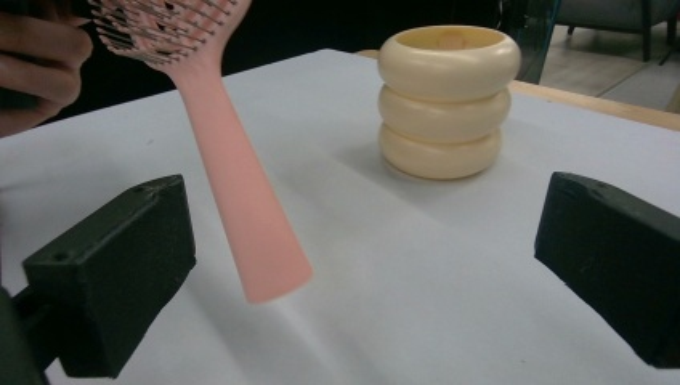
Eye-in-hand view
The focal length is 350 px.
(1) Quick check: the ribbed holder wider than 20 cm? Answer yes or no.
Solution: No
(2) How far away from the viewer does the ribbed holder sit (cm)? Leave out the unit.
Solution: 23.9
